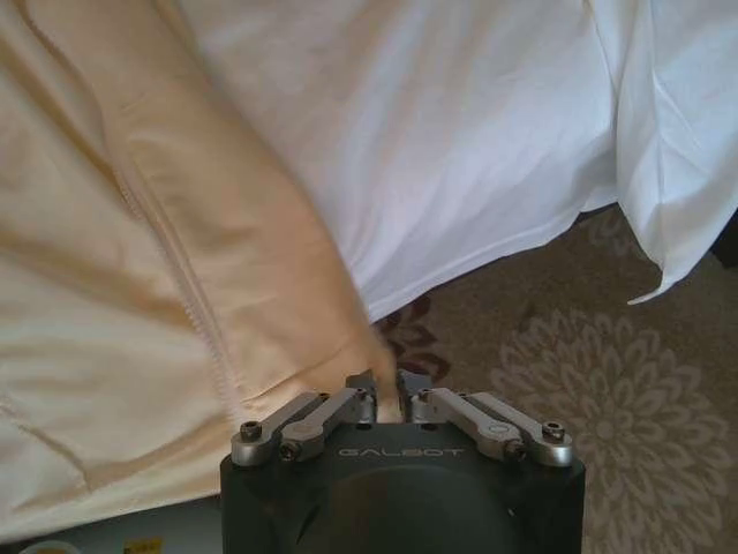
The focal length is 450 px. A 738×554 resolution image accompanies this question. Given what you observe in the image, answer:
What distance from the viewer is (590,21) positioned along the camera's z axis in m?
0.323

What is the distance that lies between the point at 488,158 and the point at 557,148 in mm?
74

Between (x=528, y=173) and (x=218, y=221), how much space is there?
24.7 centimetres

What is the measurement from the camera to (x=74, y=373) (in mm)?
270

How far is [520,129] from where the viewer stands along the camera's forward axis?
33.2 centimetres

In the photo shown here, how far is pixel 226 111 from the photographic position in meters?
0.254

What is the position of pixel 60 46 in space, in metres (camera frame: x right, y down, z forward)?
(-0.170, -0.130, 0.250)

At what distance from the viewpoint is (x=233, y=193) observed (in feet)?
0.795

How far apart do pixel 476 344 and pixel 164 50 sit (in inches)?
28.68

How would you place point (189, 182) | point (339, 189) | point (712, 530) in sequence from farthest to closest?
point (712, 530) → point (339, 189) → point (189, 182)

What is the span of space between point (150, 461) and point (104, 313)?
10.7 centimetres

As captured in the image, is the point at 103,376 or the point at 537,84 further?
the point at 537,84

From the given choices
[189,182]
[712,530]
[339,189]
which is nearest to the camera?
[189,182]

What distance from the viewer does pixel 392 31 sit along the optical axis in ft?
0.968

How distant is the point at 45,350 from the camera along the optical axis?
26.1 cm

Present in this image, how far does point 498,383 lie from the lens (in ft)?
2.747

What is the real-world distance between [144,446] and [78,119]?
0.204 metres

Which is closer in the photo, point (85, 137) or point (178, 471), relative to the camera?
point (85, 137)

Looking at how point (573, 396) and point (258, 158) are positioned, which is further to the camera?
point (573, 396)

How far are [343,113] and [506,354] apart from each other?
2.252 ft

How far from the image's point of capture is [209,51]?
0.896 ft

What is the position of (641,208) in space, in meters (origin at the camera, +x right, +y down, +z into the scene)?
(0.238, -0.061, 0.384)

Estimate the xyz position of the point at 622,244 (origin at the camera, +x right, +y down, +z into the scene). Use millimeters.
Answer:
(551, -75, 960)
